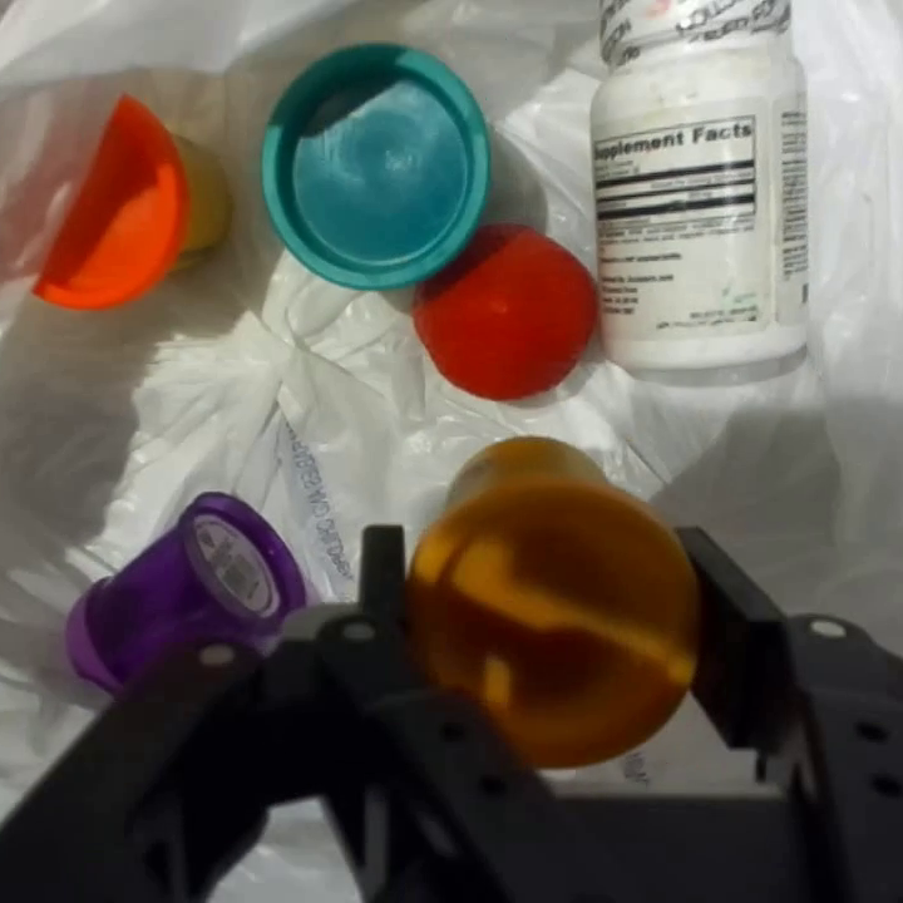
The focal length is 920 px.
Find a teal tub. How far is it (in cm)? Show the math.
Pixel: (376, 162)
Endpoints: (261, 167), (489, 167)
Apparent size = 489 - 261 = 228 px
True size: about 5.0 cm
Distance = focal length * true size / apparent size = 920 * 5.0 / 228 = 20.2 cm
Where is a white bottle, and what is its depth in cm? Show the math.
Pixel: (699, 215)
Endpoints: (594, 186), (807, 183)
Apparent size = sqrt((807 - 594)^2 + (186 - 183)^2) = 213 px
True size: about 4.5 cm
Distance = focal length * true size / apparent size = 920 * 4.5 / 213 = 19.4 cm
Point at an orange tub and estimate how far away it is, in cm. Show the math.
Pixel: (554, 615)
Endpoints: (445, 508), (674, 712)
Apparent size = sqrt((674 - 445)^2 + (712 - 508)^2) = 307 px
True size: about 4.8 cm
Distance = focal length * true size / apparent size = 920 * 4.8 / 307 = 14.4 cm
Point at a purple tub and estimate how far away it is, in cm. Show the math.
Pixel: (176, 588)
Endpoints: (97, 686), (277, 533)
Apparent size = sqrt((277 - 97)^2 + (686 - 533)^2) = 236 px
True size: about 6.8 cm
Distance = focal length * true size / apparent size = 920 * 6.8 / 236 = 26.5 cm
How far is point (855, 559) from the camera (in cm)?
24.7
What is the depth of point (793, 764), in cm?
10.2
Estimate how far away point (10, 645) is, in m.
0.252
